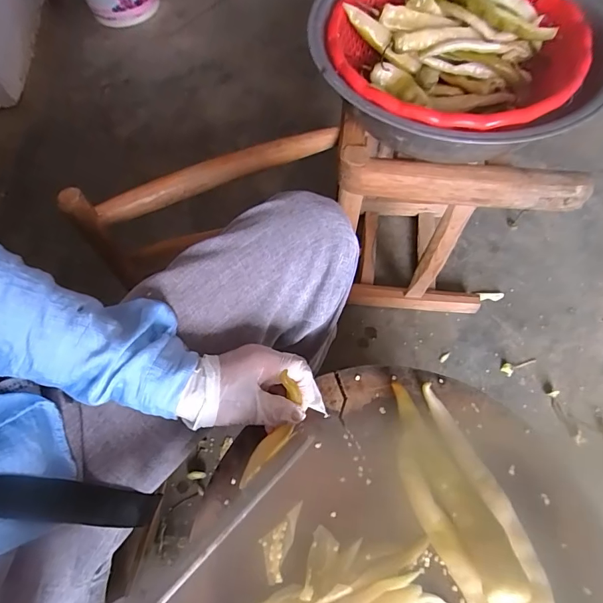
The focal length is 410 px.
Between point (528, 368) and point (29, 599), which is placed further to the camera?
point (528, 368)

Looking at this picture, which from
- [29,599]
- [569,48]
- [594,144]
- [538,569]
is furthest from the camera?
[594,144]

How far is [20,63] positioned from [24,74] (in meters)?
0.026

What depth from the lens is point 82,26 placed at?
1.229 meters

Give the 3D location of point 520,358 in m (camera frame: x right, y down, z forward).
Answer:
(0.431, 0.113, 0.809)

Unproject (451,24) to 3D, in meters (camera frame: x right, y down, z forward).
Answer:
(0.197, -0.365, 0.547)

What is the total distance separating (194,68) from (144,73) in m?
0.150

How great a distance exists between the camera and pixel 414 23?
1.763 feet

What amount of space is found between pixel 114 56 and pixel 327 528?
142.6 centimetres

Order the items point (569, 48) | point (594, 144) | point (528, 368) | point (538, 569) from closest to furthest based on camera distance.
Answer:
point (538, 569), point (569, 48), point (528, 368), point (594, 144)

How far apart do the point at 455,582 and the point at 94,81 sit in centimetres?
141.0

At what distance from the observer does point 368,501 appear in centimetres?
35.7

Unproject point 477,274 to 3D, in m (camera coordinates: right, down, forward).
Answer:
(0.372, -0.056, 0.874)

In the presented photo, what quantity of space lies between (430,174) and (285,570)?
46.7 centimetres

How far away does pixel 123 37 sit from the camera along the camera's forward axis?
4.098 feet

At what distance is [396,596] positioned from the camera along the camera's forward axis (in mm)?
318

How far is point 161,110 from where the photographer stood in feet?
3.777

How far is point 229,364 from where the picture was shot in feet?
1.123

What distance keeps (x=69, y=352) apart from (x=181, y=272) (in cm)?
11.9

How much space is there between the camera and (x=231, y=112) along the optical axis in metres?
1.118

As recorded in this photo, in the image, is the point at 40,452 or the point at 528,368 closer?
the point at 40,452

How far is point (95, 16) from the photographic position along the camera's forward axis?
1.236m

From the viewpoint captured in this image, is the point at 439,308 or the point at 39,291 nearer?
the point at 39,291
